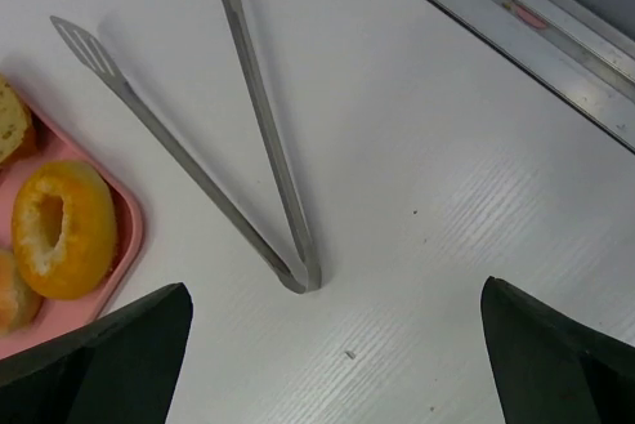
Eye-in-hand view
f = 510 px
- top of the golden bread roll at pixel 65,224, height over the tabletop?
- It reaches 1.6 in.
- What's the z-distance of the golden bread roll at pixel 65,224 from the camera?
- Close to 13.3 in.
